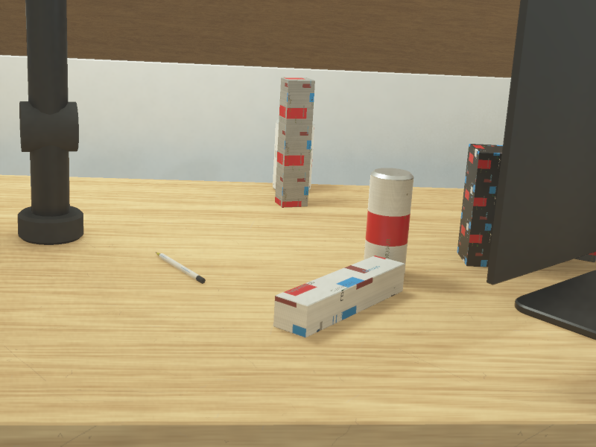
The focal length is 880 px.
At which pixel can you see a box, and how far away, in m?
[294, 141], 1.389 m

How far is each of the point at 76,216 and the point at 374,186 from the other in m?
0.404

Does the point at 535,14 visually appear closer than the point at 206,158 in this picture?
Yes

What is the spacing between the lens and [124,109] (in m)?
1.659

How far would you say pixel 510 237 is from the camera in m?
0.836

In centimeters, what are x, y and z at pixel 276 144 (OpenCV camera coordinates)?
(-3.6, -13.3, 149.5)

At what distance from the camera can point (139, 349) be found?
867 mm

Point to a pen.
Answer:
(182,268)

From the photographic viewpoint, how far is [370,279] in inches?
39.29

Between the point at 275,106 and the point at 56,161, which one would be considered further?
the point at 275,106

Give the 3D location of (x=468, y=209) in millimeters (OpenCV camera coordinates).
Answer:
(227, -18, 1174)

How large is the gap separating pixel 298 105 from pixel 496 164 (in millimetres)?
364

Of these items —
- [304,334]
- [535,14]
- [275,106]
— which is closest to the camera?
[535,14]

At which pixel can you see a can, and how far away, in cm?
(389, 214), 107.4 cm

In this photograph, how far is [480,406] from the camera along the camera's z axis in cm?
78.9

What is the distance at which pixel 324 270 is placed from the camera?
44.32 inches

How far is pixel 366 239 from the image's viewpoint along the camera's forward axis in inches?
43.53

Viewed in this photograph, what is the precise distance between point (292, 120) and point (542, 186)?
592mm

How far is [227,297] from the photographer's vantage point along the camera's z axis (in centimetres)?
101.5

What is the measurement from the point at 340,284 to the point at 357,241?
0.295m
